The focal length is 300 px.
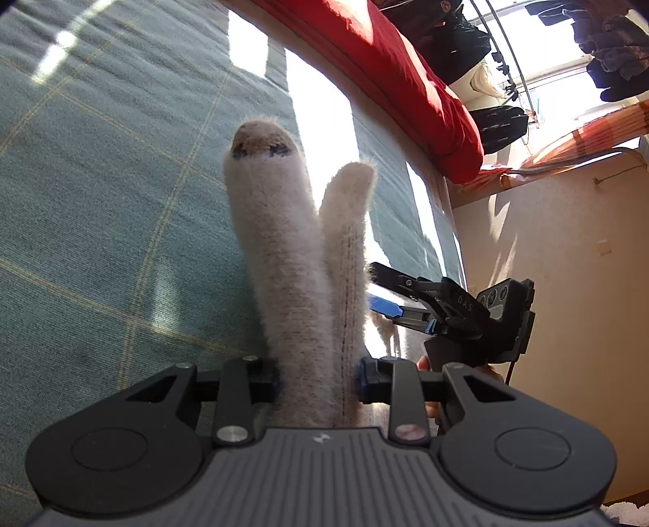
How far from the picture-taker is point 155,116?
23.0 cm

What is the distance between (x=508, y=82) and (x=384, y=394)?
2.928 meters

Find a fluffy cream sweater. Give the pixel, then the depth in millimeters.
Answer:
[284,284], 119 millimeters

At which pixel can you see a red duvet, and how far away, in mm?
[406, 81], 674 mm

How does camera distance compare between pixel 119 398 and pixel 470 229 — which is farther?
pixel 470 229

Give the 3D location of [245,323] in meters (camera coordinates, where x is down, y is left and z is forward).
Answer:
(0.044, 0.067, 0.257)

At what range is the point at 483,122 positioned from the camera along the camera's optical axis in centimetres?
188.1

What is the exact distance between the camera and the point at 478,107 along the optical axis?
213.4 cm

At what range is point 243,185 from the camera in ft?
0.399

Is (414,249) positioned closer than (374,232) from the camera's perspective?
No

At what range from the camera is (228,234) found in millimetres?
268

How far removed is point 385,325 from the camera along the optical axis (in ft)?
1.238

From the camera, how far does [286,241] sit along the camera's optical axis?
0.121 metres

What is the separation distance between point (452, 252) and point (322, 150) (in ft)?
1.975

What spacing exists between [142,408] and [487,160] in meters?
2.572

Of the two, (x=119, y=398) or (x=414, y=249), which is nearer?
(x=119, y=398)

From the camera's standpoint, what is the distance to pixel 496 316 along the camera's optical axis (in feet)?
0.867

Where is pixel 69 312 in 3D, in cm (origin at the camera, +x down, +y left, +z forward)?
(2.6, 16.4, 14.4)

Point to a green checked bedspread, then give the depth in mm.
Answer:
(102, 183), 181 mm
